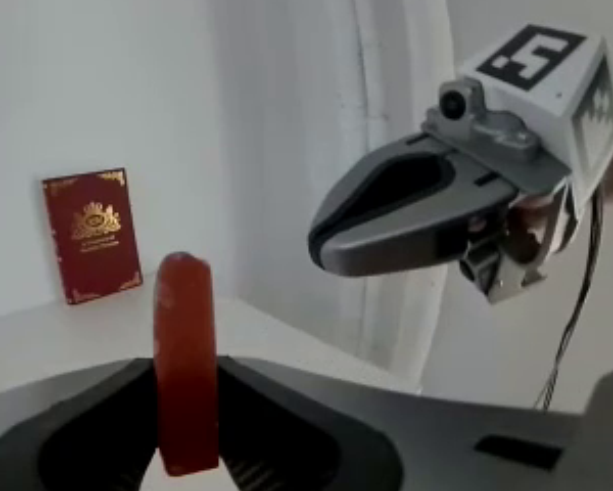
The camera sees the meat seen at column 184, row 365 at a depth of 8.6 cm.
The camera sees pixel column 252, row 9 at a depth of 77.8 cm.
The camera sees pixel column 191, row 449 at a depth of 9.1 cm.
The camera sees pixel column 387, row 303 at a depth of 80.3 cm.
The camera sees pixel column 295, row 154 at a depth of 101.0 cm.
